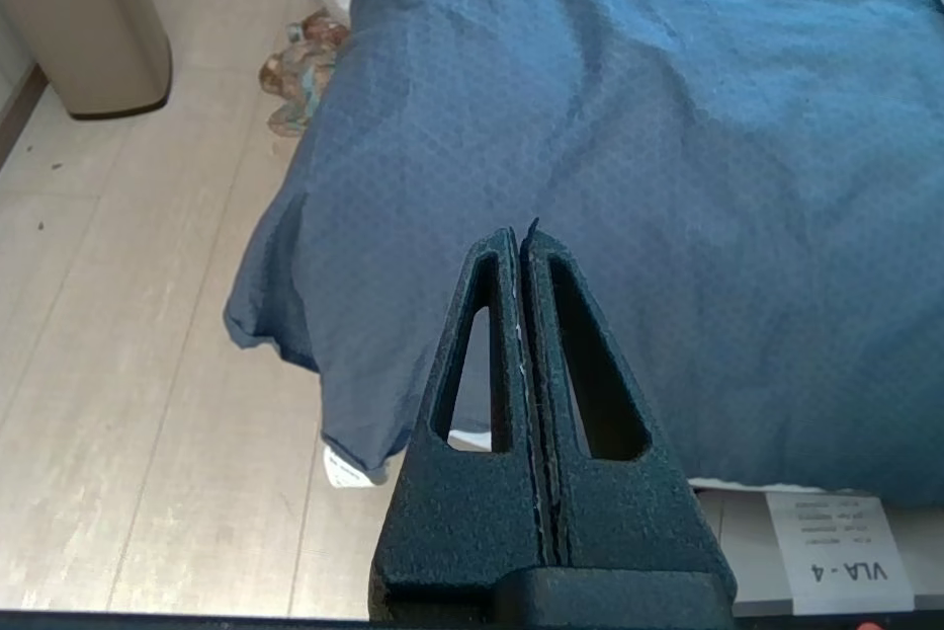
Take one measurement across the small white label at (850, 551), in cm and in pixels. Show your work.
Physical size ≈ 9.7 cm
Opposite edges: (781, 554), (897, 550)
Size in the image = √((897 - 781)² + (554 - 550)²) = 116 px
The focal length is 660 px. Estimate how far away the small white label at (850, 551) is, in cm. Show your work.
Depth = focal length × physical size / size in the image = 660 × 9.7 / 116 = 55.2 cm
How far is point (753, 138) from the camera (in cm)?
33.5
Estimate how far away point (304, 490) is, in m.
0.83
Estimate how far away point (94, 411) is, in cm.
88.0
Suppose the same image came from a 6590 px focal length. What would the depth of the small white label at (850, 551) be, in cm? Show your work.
Depth = focal length × physical size / size in the image = 6590 × 9.7 / 116 = 551.1 cm
